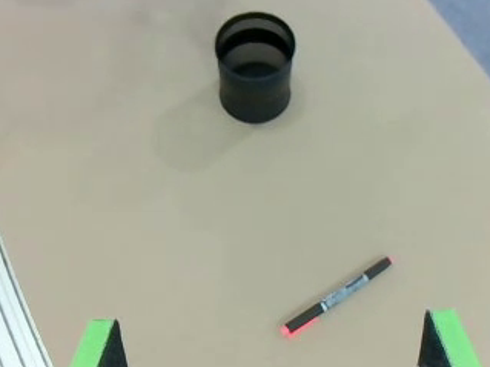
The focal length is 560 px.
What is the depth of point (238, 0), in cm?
69.0
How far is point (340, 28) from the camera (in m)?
0.675
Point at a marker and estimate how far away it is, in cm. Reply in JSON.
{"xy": [337, 295], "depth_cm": 54.7}
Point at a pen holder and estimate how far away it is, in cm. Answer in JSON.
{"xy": [255, 42], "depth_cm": 59.3}
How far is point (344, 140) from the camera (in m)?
0.619
